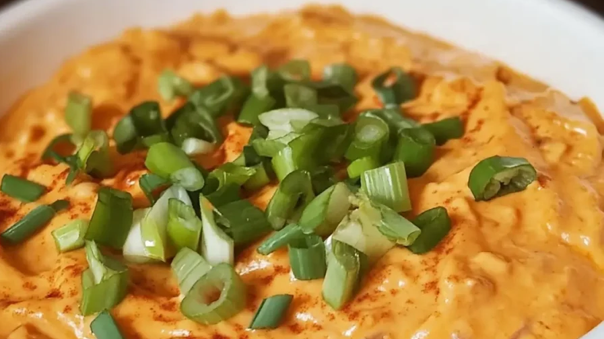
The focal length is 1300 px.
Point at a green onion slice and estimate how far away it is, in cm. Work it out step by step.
Position in the image: (102, 281)
Opposite edges: (95, 243), (102, 311)
Span in the image = sqrt((102 - 95)^2 + (311 - 243)^2) = 68 px
Real span: about 1.2 cm
Distance = focal length * real span / span in the image = 1300 * 1.2 / 68 = 22.9 cm
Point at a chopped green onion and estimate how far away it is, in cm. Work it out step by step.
Position in the image: (157, 228)
Opposite edges: (143, 261), (176, 185)
Span in the image = sqrt((176 - 143)^2 + (261 - 185)^2) = 83 px
Real span: about 1.5 cm
Distance = focal length * real span / span in the image = 1300 * 1.5 / 83 = 23.5 cm
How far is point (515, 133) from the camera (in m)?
0.253
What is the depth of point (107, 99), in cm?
29.1
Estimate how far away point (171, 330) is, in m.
0.225
